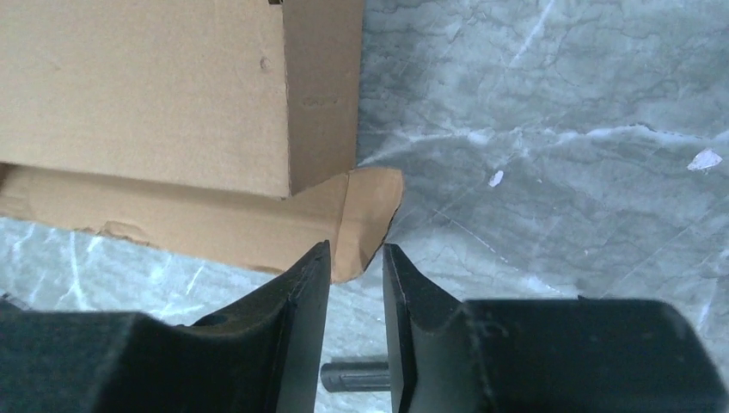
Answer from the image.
Prompt: does the spot at (302, 314) sit closer to the lens than the spot at (520, 102) does
Write 1 for yes and 0 for no.
Response: 1

Prompt: does the spot at (419, 27) sit closer to the lens than the spot at (198, 263) does
Write 1 for yes and 0 for no.
Response: 1

Prompt: does the spot at (137, 117) sit closer to the lens than the spot at (151, 256) does
Write 1 for yes and 0 for no.
Response: 1

Prompt: Based on this photo, what's the distance between the spot at (419, 27) and the spot at (302, 314)? (Unit: cm)
Response: 12.8 centimetres

